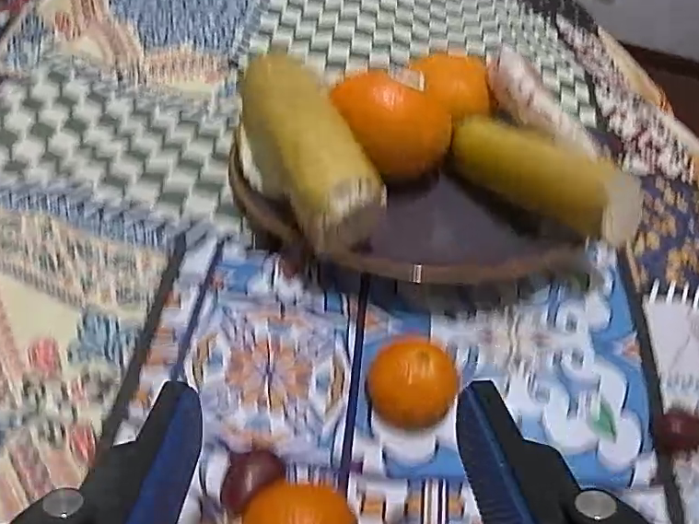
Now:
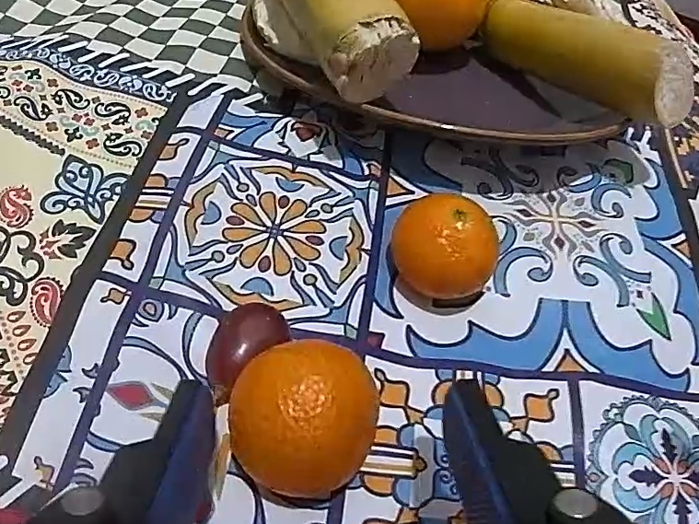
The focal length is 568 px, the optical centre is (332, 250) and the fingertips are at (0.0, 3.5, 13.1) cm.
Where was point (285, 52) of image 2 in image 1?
[268, 195]
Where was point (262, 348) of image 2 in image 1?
[265, 483]
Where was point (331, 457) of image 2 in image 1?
out of view
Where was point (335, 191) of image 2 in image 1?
[319, 332]
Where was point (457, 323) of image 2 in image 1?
[425, 444]
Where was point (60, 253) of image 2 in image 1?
[89, 400]
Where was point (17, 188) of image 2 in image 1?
[45, 340]
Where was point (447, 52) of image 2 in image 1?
[415, 181]
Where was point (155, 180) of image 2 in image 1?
[163, 329]
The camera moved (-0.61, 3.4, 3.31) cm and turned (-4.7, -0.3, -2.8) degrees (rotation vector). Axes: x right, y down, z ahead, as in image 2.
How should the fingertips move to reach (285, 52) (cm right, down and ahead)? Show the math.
Match in image 1: (268, 195)
Lens distortion: too large to triangulate
Depth ≈ 21.8 cm
Right of the camera ≈ -1.9 cm
Down from the camera ≈ -8.0 cm
Offset = (right, down, depth) - fingertips = (-1.9, -8.0, 21.8) - (0.0, 3.5, 13.1) = (-1.9, -11.5, 8.7) cm
Between the fingers? no
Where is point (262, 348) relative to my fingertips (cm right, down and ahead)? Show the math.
Match in image 1: (265, 483)
Lens distortion: too large to triangulate
Depth ≈ 14.2 cm
Right of the camera = (x - centre x) × depth / focal length = (262 - 332) × 14.2 / 568 = -1.8 cm
Down from the camera = (y - centre y) × depth / focal length = (348 - 250) × 14.2 / 568 = 2.4 cm
Offset = (right, down, depth) - fingertips = (-1.8, 2.4, 14.2) - (0.0, 3.5, 13.1) = (-1.8, -1.1, 1.1) cm
Between the fingers? maybe
